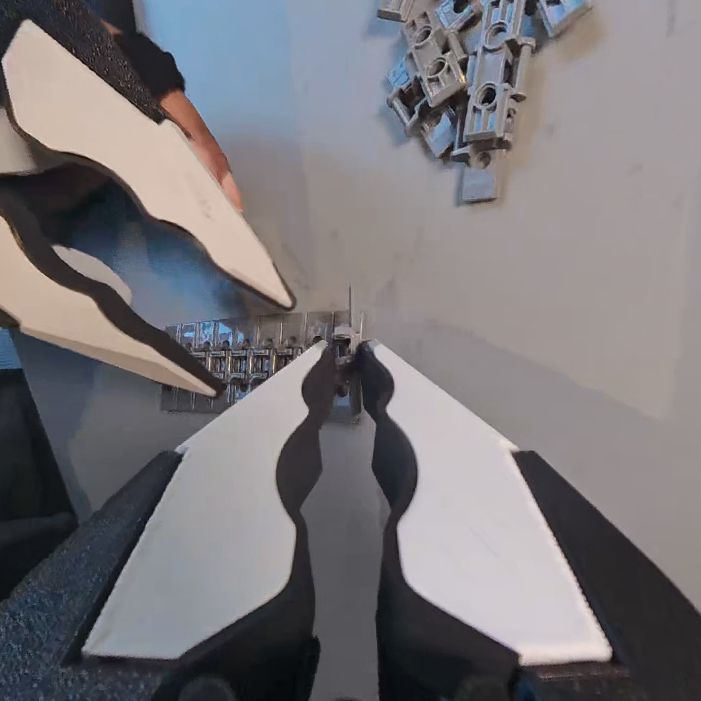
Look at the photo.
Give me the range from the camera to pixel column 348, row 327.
16.5 cm.

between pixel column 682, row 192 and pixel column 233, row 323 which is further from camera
Pixel column 233, row 323.

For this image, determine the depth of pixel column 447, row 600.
6.7 cm.

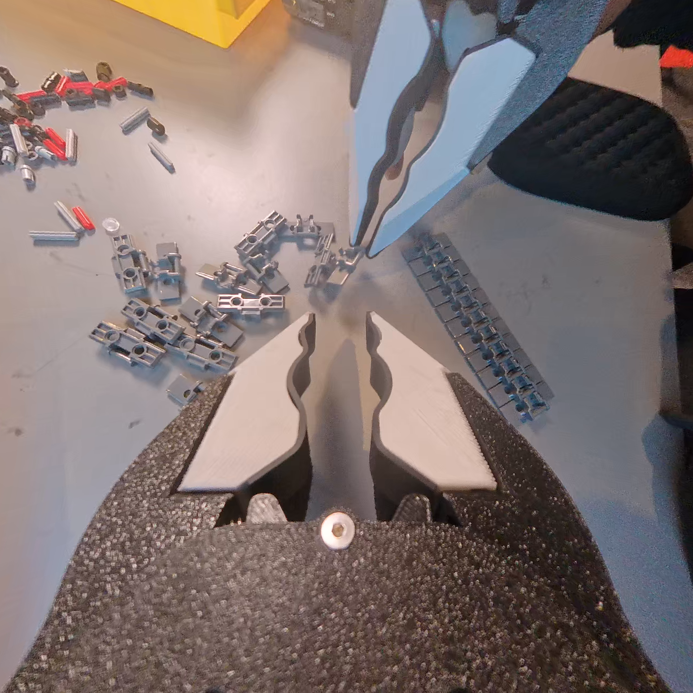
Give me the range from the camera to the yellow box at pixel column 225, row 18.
21.9 cm.

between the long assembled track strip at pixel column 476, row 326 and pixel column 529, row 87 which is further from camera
The long assembled track strip at pixel column 476, row 326.

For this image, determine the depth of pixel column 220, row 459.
6.8 cm.

